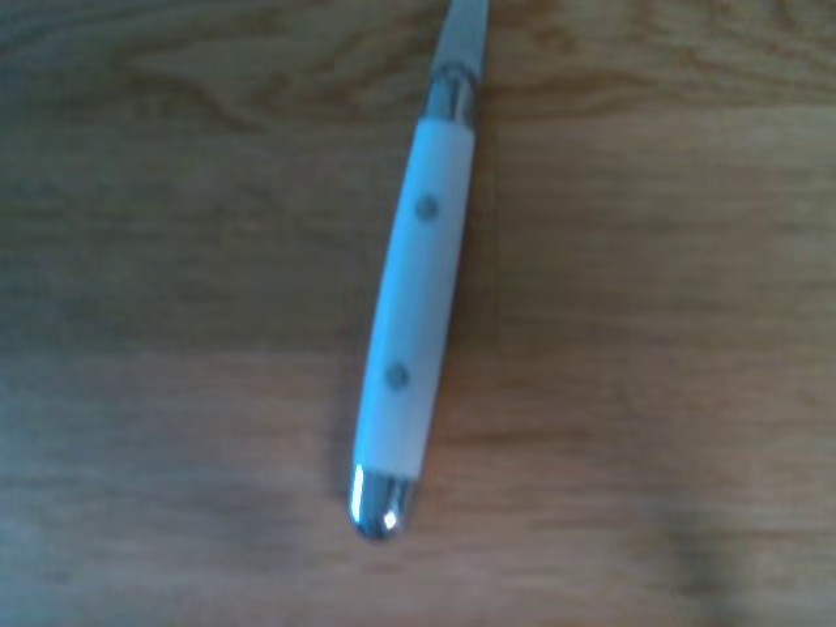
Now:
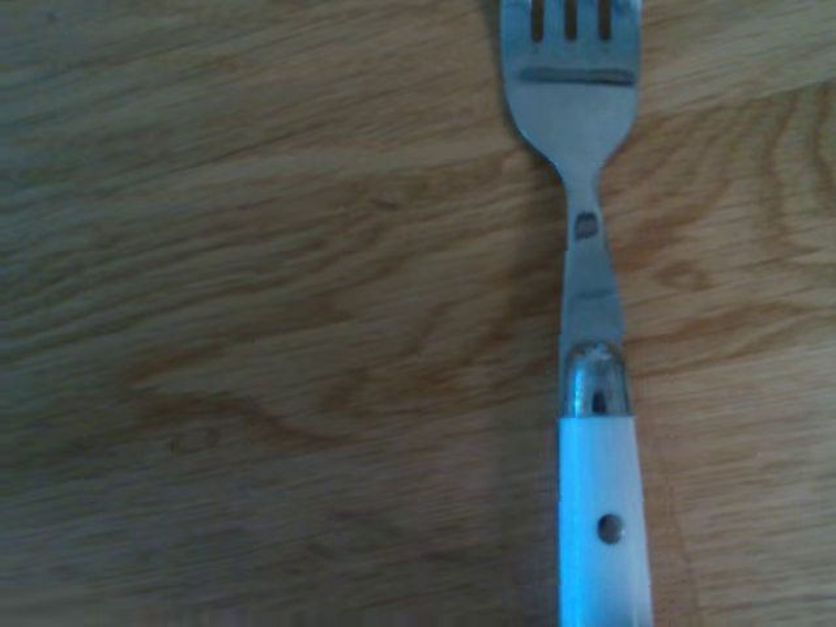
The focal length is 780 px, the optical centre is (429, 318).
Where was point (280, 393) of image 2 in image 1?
[220, 85]
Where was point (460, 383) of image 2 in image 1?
[355, 100]
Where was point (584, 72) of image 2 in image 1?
out of view
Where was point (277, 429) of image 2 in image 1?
[213, 111]
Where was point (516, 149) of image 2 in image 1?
out of view
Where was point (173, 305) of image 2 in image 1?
[159, 7]
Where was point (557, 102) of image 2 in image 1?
out of view
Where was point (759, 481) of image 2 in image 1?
[574, 217]
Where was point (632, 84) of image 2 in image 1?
out of view
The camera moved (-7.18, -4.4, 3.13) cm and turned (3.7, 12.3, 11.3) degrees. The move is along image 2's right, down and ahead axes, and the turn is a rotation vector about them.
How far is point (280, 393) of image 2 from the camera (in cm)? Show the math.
In image 1: (220, 85)
Lens distortion: small
Corrected for the turn = (220, 85) rotated by (-3.7, -12.3, -11.3) degrees = (-9, 186)
Disparity in x = -9 - 280 = -289 px
Pixels from centre = -9 - 429 = -438 px
Depth = (focal length × move right - pixels from centre × move ahead) / disparity = (780 × (-7.18) - (-438) × 3.13) / (-289) = (-5600.4 - (-1370.94)) / (-289) = -4229.46 / (-289) = 14.6 cm
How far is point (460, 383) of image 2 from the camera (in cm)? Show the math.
In image 1: (355, 100)
Lens distortion: small
Corrected for the turn = (355, 100) rotated by (-3.7, -12.3, -11.3) degrees = (145, 180)
Disparity in x = 145 - 460 = -315 px
Pixels from centre = 145 - 429 = -284 px
Depth = (focal length × move right - pixels from centre × move ahead) / disparity = (780 × (-7.18) - (-284) × 3.13) / (-315) = (-5600.4 - (-888.92)) / (-315) = -4711.48 / (-315) = 15.0 cm
